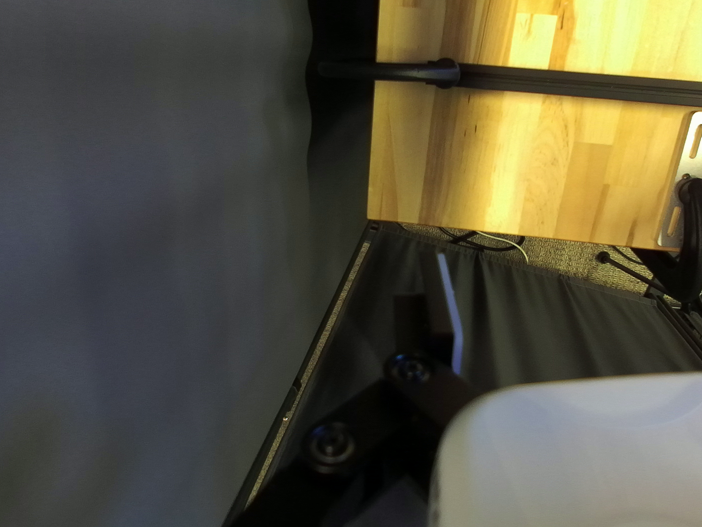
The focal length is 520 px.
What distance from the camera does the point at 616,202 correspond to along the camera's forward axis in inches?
19.13

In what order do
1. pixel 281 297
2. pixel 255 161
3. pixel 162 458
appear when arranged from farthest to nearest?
pixel 281 297, pixel 255 161, pixel 162 458

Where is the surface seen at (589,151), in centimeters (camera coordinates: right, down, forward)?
(22.2, -10.4, 47.4)

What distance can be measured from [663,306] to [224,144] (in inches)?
41.86

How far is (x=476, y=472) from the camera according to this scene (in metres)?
0.067

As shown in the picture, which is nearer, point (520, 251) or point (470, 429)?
point (470, 429)

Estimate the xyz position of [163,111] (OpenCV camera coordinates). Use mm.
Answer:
(-129, -105, 366)

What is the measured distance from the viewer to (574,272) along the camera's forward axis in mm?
1177

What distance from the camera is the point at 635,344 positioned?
0.979 m

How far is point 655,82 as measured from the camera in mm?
440

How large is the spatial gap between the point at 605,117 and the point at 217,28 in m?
0.342

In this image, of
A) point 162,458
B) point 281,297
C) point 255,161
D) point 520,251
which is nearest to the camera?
point 162,458

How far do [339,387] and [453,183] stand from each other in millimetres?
347

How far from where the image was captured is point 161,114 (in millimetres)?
365

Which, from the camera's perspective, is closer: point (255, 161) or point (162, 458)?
point (162, 458)

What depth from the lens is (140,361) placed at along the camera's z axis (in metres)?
0.381

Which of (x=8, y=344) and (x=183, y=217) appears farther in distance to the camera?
(x=183, y=217)

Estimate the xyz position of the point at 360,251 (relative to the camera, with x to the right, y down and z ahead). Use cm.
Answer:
(1.9, -2.3, 101.5)

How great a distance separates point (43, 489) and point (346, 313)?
0.575 m

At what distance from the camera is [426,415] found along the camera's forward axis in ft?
0.300

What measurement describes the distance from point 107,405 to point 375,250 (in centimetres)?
72.9

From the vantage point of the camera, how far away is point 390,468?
10.0 cm

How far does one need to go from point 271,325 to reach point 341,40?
1.129 ft
